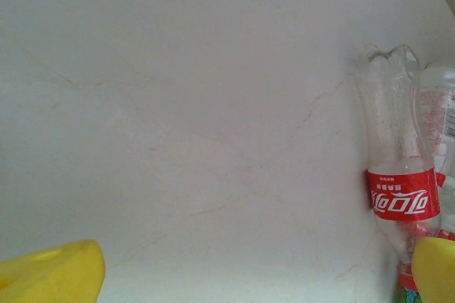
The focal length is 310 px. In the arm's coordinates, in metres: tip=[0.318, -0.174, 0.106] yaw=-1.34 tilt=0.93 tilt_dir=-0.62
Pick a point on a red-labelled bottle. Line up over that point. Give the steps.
Red-labelled bottle: pixel (401, 172)
Going straight down, the gripper lands at: (133, 223)
Offset right in the picture ≈ 0.229 m
Offset up in the picture ≈ 0.024 m
Picture right, in the arm's axes = (cos(yaw), sin(yaw)) = (cos(-1.34), sin(-1.34)) = (0.229, -0.973)
Picture up, in the arm's axes = (-sin(yaw), cos(yaw)) = (0.973, 0.229)
Move = offset right × picture right + offset up × picture up = 0.229 × (0.229, -0.973) + 0.024 × (0.973, 0.229) = (0.076, -0.217) m
Goal = tip + move = (0.318, -0.174) + (0.076, -0.217) = (0.394, -0.391) m
Length of the move = √(0.076² + (-0.217)²) = 0.230 m
Lined up before moving (within 0.02 m)? 0.230 ≥ 0.02, so no
